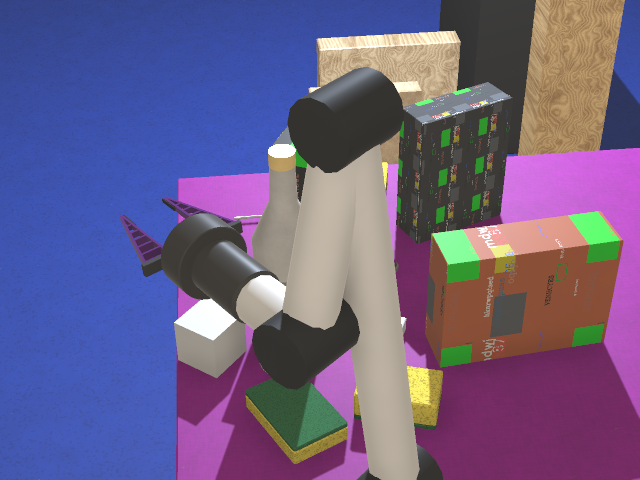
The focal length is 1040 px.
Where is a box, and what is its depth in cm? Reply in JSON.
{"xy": [520, 287], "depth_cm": 122.9}
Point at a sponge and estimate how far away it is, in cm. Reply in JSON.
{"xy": [296, 418], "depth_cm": 117.4}
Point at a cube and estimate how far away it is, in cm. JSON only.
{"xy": [209, 338], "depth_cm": 123.5}
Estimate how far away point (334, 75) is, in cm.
342.2
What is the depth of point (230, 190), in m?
1.612
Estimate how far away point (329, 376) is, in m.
1.268
